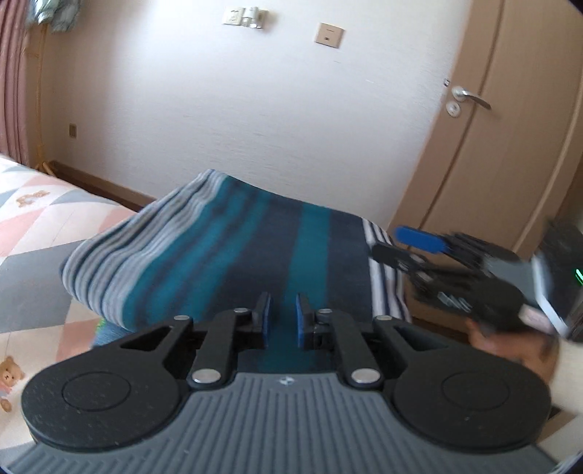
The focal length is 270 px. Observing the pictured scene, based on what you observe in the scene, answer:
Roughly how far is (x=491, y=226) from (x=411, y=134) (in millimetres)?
490

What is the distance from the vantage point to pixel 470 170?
0.794 meters

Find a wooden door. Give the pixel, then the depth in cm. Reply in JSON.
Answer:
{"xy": [503, 120], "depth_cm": 66.8}

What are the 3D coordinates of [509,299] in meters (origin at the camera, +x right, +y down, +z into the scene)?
(0.150, 0.041, 0.137)

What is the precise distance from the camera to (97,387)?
0.164 ft

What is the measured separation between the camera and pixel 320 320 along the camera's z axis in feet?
0.334

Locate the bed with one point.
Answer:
(40, 218)

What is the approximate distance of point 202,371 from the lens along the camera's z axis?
63mm

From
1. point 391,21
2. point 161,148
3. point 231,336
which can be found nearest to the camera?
point 231,336

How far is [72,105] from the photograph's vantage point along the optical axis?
100.3 cm

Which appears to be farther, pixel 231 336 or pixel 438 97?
pixel 438 97

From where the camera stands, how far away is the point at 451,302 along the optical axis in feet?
0.470

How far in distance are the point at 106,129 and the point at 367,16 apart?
4.059ft

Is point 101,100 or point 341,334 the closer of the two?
point 341,334

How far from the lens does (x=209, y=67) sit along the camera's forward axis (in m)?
0.886

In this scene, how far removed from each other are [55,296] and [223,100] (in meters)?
0.951

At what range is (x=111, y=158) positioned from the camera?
3.725 feet

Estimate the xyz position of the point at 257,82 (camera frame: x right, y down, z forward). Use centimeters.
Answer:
(-10.5, -57.1, 89.6)

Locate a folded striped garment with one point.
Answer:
(225,247)

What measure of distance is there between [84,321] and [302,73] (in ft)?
3.156
